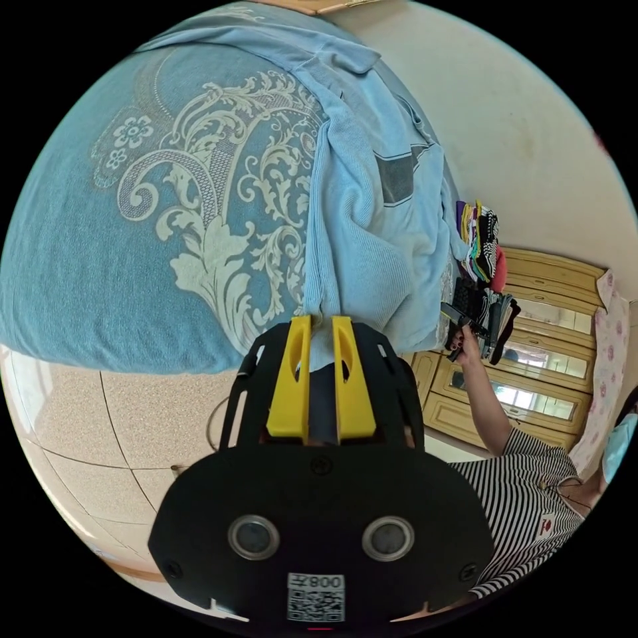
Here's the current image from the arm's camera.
distance point (435,415) and point (278,260)
Measure in cm. Reply in plain English. Around 198.5 cm.
Find the depth of point (354,382). Measure in cm. Reply in plain English. It's 7.9 cm away.
Is point (298,169) nearer the camera than point (246,163), or is it the reverse? Reply in plain English. Should be point (246,163).
Looking from the camera, how much further away is point (435,415) than point (290,202) in cm? Reply in plain English. My estimate is 131.6 cm.
Taking depth into account, what's the distance between point (354,382) and point (246,163) in cm? Reply in plain English. My estimate is 19.3 cm.
Point (225,277) vs point (278,260): is the first one farther from the camera? no
